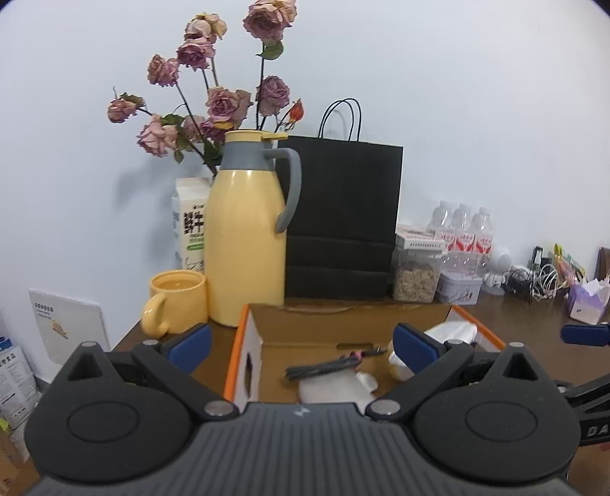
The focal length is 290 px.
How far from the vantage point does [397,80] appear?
579mm

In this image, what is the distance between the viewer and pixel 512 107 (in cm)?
58.1

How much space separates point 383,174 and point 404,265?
19.4 centimetres

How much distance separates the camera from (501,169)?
2.079 ft

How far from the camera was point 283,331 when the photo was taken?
1.306 ft

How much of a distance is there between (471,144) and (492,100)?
170mm

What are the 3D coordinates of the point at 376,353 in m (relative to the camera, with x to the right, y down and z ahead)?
(0.085, 0.116, 0.311)

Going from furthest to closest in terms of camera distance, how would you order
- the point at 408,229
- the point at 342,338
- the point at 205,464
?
the point at 408,229 > the point at 342,338 > the point at 205,464

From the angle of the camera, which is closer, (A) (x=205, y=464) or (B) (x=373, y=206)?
(A) (x=205, y=464)

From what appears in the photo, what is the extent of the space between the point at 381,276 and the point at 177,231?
1.394ft

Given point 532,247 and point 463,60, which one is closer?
point 463,60

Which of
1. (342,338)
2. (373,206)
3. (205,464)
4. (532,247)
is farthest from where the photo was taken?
(532,247)

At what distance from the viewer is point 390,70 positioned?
1.877 ft

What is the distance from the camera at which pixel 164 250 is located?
0.69m

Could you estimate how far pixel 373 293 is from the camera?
0.59 metres

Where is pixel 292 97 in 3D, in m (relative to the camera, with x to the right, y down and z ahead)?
(-0.023, -0.366, 0.595)

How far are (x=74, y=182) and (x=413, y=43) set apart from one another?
3.379 feet

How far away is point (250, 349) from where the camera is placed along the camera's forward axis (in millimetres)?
326

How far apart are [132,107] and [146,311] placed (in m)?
0.40

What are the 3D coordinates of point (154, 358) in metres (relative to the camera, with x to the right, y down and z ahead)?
(-0.049, 0.034, 0.080)

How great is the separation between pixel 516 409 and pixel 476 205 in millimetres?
765

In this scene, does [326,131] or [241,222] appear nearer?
[241,222]

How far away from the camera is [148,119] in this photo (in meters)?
0.60
